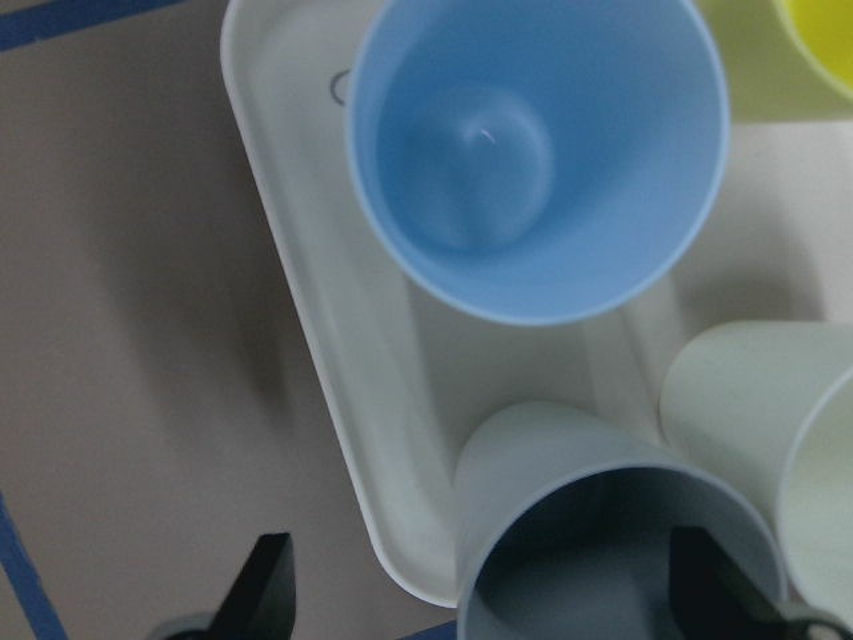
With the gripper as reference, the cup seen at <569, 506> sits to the right.
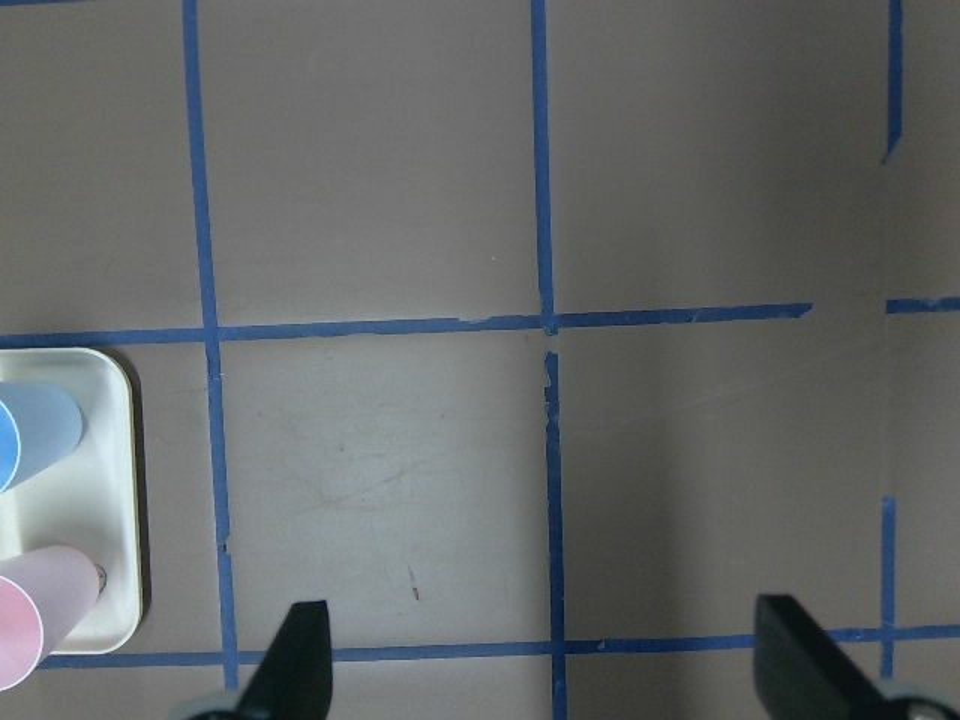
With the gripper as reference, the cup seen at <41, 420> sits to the left.
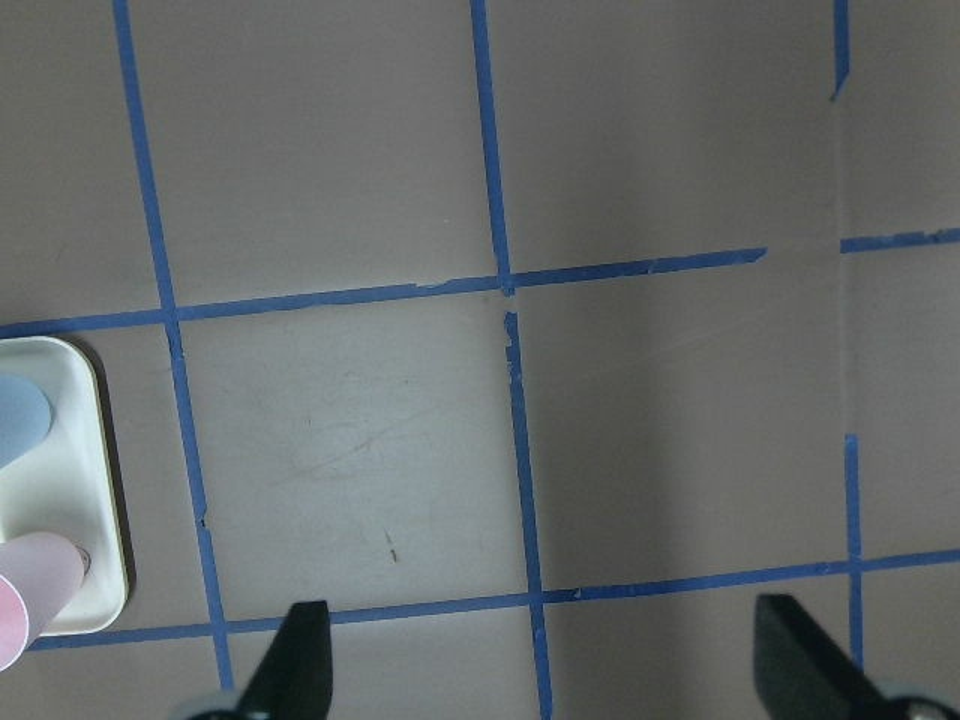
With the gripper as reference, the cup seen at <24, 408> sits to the left.
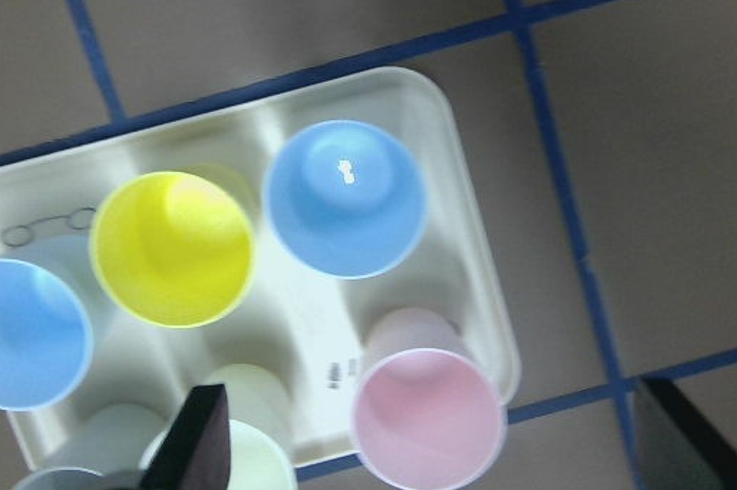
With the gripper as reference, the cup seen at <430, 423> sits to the right.
